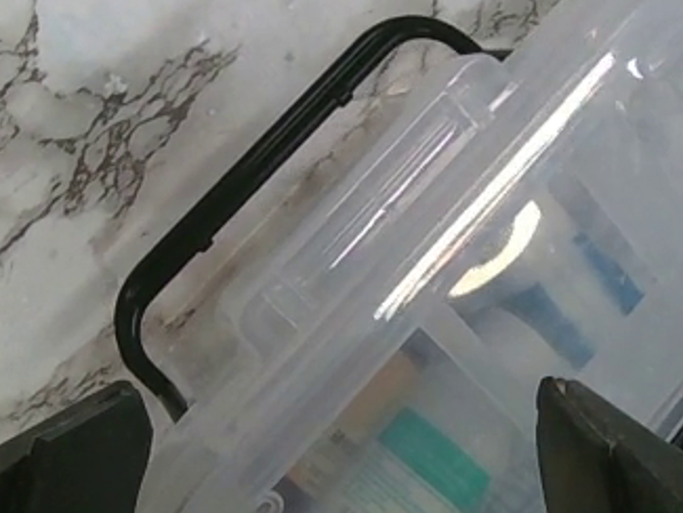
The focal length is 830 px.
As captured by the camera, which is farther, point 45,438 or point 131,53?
point 131,53

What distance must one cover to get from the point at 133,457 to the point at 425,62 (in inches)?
7.08

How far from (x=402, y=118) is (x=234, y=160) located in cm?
5.6

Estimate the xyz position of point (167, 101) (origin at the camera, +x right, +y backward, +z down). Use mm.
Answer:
(-52, -252, -46)

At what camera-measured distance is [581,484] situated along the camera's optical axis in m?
0.12

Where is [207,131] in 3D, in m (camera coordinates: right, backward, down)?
(-0.041, -0.256, -0.038)

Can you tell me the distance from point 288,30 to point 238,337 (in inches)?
3.81

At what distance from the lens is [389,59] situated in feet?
0.90

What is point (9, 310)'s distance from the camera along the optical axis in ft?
0.80

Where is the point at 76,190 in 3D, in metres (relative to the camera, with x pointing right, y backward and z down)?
(-0.077, -0.246, -0.019)

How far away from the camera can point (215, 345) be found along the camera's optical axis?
0.26m

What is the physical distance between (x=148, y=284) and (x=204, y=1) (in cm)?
8.7

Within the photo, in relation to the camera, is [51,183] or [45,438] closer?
[45,438]

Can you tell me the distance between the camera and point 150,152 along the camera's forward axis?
25.2 centimetres

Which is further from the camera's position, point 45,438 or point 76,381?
point 76,381

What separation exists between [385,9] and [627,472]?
0.20 metres

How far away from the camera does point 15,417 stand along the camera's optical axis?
0.24 metres

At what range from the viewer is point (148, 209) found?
253 millimetres

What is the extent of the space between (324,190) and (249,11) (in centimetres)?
5.9

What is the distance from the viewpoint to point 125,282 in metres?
0.25

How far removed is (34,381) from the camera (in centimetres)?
24.6
